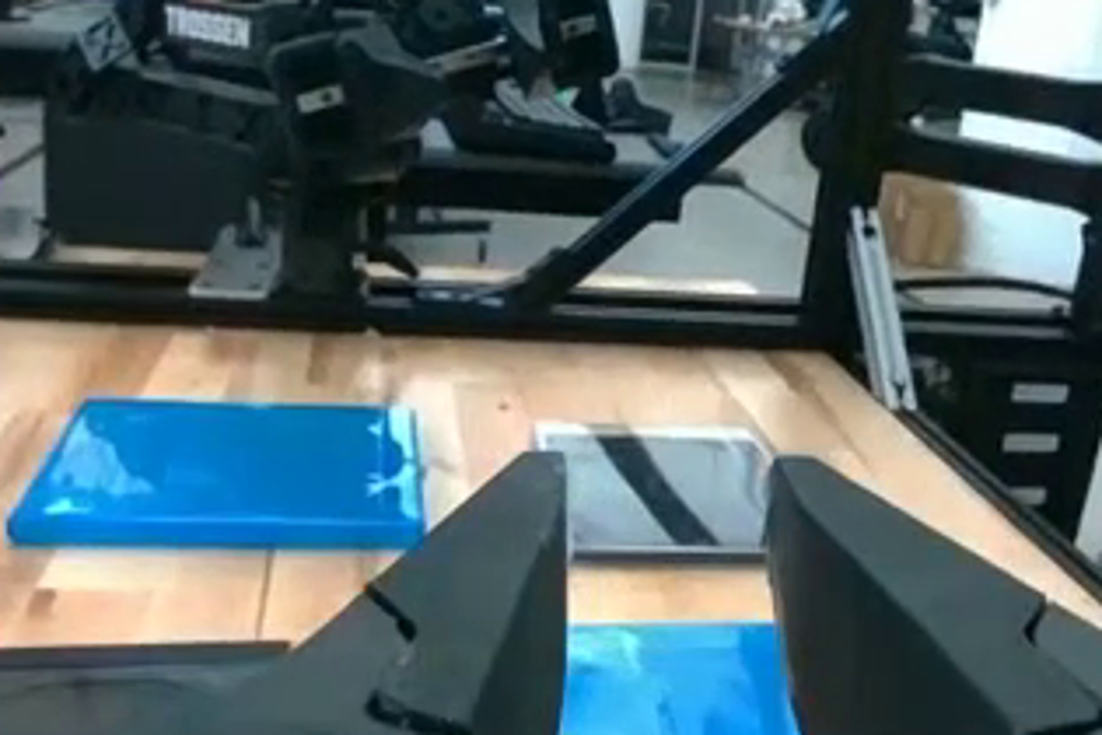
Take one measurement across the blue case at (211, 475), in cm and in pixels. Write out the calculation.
True span: about 15.8 cm
Endpoints: (41, 471), (422, 480)
Span in pixels = sqrt((422 - 41)^2 + (480 - 471)^2) = 381 px
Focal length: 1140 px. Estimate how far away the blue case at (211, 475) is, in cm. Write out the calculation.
Distance from the camera = focal length * true span / span in pixels = 1140 * 15.8 / 381 = 47.3 cm
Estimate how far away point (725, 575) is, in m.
0.456
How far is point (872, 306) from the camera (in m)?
0.689
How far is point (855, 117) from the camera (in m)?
0.728
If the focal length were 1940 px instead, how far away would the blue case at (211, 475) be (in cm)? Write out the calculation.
Distance from the camera = focal length * true span / span in pixels = 1940 * 15.8 / 381 = 80.5 cm
